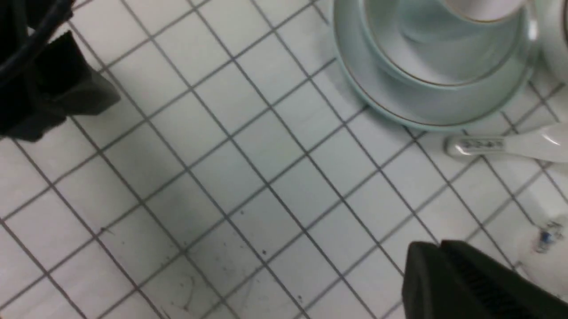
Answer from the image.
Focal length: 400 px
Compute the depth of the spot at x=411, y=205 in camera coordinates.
330 mm.

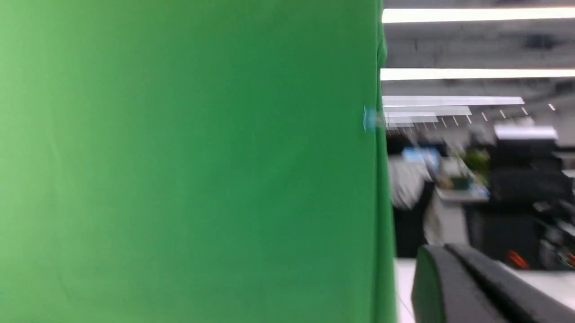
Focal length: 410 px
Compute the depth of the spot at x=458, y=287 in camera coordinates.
89 mm.

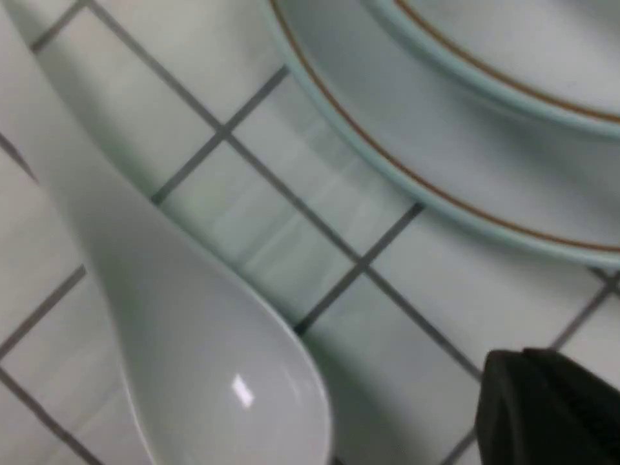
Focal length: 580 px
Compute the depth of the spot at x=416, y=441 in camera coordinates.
143 mm.

